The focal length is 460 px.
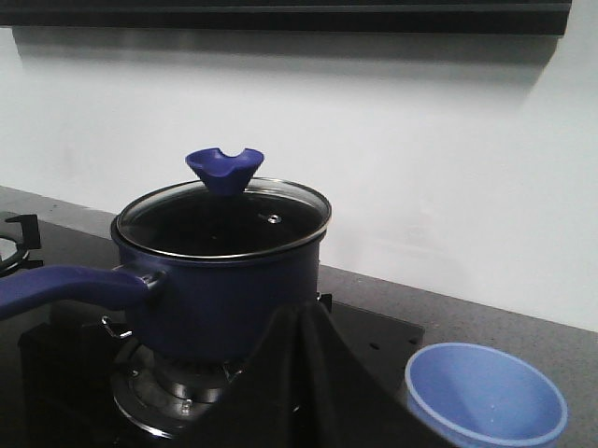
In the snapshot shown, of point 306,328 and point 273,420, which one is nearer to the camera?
point 273,420

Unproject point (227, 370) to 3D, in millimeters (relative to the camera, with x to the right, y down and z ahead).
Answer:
(-55, 113, 334)

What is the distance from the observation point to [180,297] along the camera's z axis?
300 mm

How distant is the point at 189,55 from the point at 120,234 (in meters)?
0.408

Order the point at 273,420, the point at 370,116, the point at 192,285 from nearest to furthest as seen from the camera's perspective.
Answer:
the point at 273,420 → the point at 192,285 → the point at 370,116

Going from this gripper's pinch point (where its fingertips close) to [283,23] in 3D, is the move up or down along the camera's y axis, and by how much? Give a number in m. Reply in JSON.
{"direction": "up", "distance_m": 0.241}

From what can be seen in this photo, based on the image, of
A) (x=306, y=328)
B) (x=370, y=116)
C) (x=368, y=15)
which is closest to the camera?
(x=306, y=328)

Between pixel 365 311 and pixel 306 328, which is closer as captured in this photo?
pixel 306 328

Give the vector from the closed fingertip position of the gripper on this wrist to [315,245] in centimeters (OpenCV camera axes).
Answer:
(0.8, -1.0, 20.8)

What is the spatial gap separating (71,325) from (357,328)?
29.9cm

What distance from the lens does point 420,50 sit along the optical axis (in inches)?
20.21

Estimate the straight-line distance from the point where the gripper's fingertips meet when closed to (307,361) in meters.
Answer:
0.030

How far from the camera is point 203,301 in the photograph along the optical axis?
0.299 metres

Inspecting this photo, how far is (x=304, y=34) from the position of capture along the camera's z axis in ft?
1.862

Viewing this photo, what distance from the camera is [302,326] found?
9.8cm

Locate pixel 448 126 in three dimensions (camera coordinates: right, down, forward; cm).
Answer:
(16.8, -10.1, 52.6)

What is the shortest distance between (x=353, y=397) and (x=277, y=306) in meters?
0.247

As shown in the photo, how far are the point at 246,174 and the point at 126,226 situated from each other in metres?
0.095

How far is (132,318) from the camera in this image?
0.329 metres

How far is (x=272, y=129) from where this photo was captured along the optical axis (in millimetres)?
625

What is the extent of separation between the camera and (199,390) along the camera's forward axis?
355 mm

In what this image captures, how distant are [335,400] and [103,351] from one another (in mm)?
391

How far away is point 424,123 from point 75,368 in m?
0.440

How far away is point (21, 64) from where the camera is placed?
0.809 metres

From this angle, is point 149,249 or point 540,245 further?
point 540,245

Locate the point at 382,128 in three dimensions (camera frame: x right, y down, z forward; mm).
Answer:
(97, -105, 557)

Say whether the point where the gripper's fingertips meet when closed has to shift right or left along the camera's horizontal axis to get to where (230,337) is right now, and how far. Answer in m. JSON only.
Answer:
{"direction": "left", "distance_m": 0.050}
